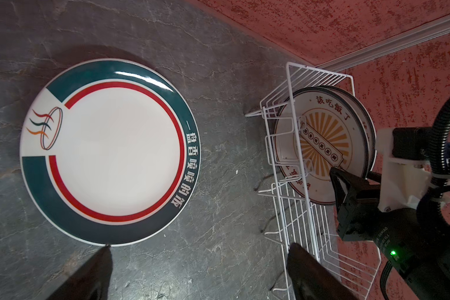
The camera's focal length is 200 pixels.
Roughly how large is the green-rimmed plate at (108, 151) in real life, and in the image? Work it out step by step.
Physical size ~ 19.5 cm
Edges: (110, 58), (110, 244)
Size in the image = 244 - 58 = 186 px
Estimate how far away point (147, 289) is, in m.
0.251
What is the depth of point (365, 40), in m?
0.568
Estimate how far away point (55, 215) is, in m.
0.185
